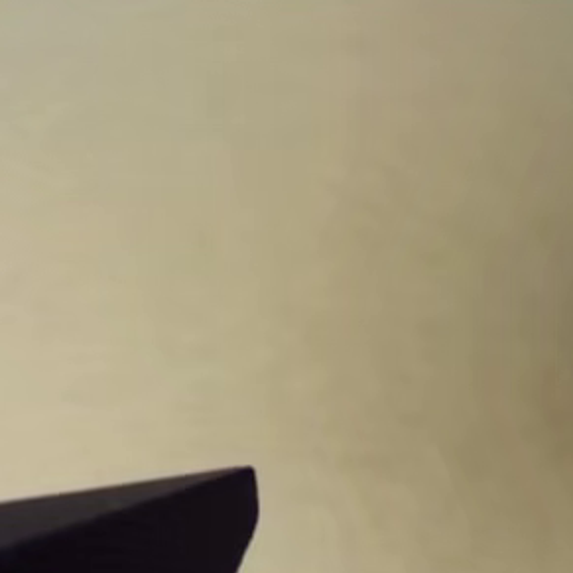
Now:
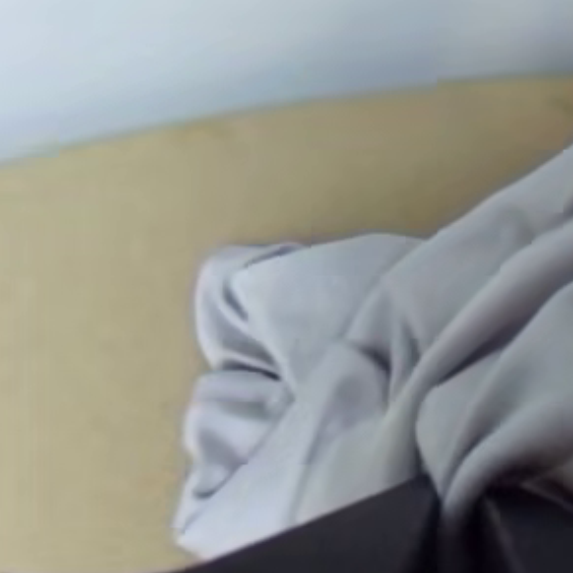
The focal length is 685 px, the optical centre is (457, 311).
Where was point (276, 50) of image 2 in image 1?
out of view
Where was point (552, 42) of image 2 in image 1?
out of view
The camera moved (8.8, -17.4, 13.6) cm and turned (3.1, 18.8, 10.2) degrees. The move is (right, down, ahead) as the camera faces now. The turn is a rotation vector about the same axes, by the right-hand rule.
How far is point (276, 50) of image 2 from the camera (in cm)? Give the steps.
Match in image 1: out of view, so can't triangulate
Depth by eye ≈ 45.4 cm
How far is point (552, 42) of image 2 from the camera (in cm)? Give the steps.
Match in image 1: out of view, so can't triangulate
Depth by eye ≈ 61.4 cm
